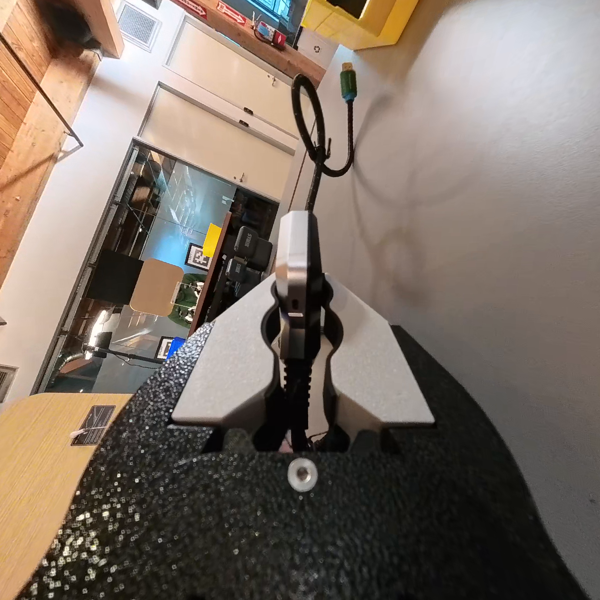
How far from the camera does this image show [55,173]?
3.195 m

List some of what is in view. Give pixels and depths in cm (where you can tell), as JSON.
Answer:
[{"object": "wooden board", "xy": [42, 454], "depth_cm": 39.8}, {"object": "free green plug", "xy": [348, 85], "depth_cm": 30.1}, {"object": "grey table", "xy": [487, 227], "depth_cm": 11.9}, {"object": "silver HDMI switch", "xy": [297, 259], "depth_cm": 9.9}, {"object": "black braided cable", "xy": [316, 182]}]

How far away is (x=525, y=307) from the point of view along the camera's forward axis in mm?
95

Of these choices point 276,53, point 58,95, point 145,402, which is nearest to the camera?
point 145,402

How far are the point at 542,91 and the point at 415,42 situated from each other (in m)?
0.203

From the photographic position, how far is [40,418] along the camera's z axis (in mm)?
437

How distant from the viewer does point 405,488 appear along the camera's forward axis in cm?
4.8

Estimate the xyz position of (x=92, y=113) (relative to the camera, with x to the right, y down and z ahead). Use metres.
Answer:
(-2.765, -2.482, 3.357)

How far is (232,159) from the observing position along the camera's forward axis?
4.059 metres

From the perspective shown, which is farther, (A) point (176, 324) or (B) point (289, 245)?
(A) point (176, 324)

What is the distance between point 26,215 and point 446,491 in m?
4.559

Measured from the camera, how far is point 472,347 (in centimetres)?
10.9

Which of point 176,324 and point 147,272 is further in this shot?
point 176,324

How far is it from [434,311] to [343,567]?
0.389ft

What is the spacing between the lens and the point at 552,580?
0.041 metres

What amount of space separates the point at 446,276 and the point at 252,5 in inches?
235.42

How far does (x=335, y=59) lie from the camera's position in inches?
23.89

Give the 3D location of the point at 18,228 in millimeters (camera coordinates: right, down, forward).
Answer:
(-3331, -850, 2983)
